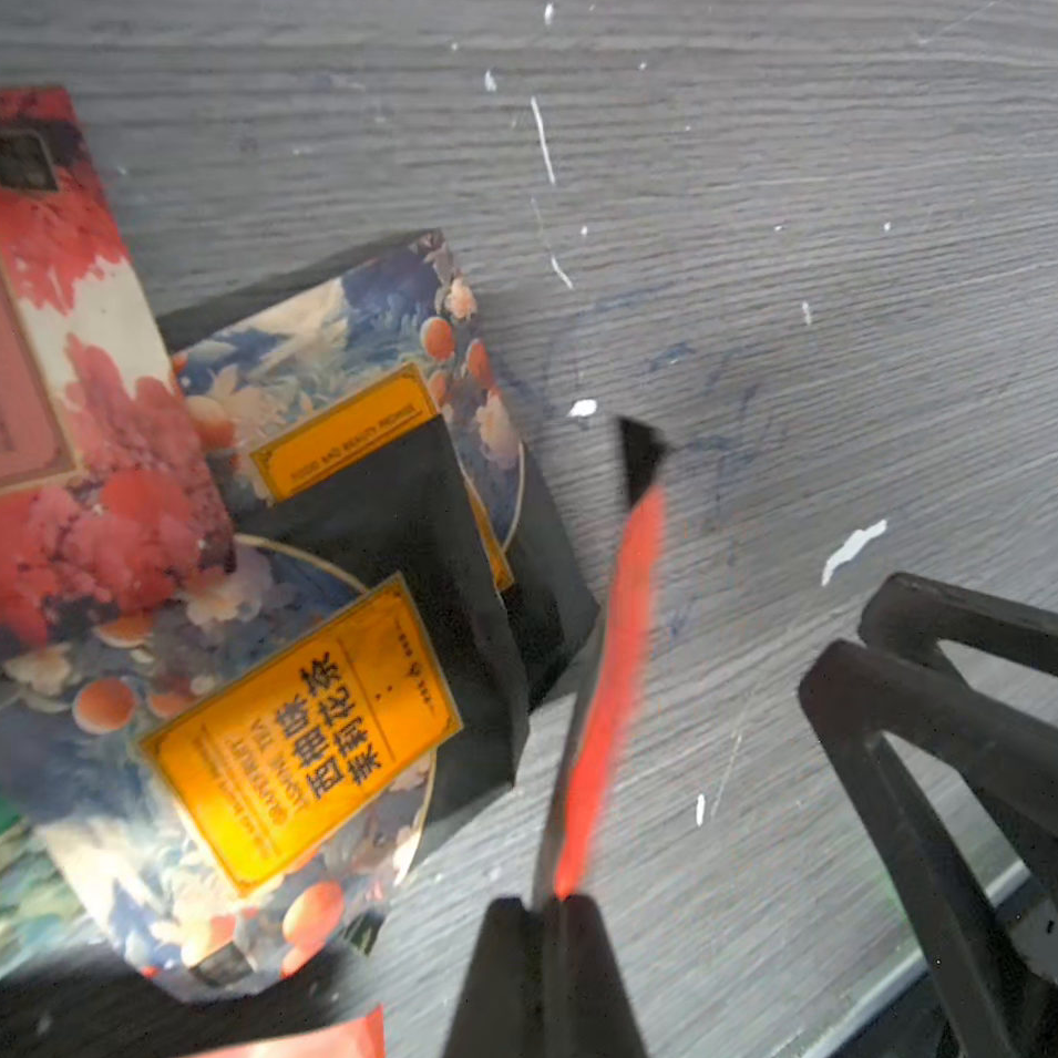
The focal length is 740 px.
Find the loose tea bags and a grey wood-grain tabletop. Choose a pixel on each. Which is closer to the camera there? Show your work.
Loose tea bags: pixel (295, 733), depth ≈ 12.6 cm
Grey wood-grain tabletop: pixel (883, 167), depth ≈ 22.2 cm
Depths: 12.6 < 22.2
Closer to the camera: loose tea bags
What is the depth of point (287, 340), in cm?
13.2
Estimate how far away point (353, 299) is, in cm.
14.0
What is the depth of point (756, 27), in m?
0.190
